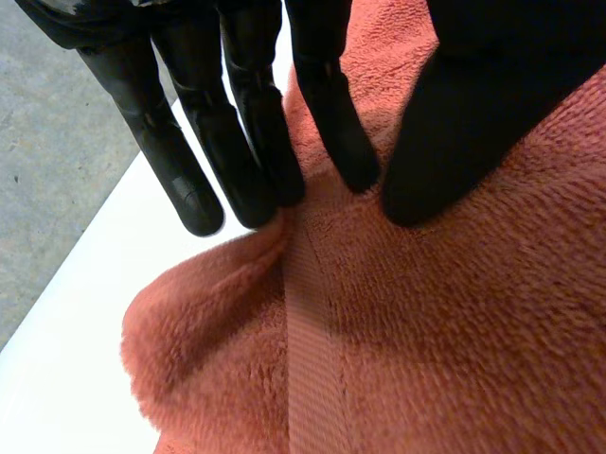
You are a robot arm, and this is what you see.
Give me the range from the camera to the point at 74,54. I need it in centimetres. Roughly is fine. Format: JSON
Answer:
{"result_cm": 48}
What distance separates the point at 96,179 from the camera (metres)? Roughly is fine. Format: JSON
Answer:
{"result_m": 0.52}
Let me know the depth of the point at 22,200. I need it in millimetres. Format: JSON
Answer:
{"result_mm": 474}
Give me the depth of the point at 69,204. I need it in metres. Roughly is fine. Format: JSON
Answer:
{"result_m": 0.51}
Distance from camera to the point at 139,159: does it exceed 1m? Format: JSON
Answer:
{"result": false}
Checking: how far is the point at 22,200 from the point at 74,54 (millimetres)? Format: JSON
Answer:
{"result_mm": 202}
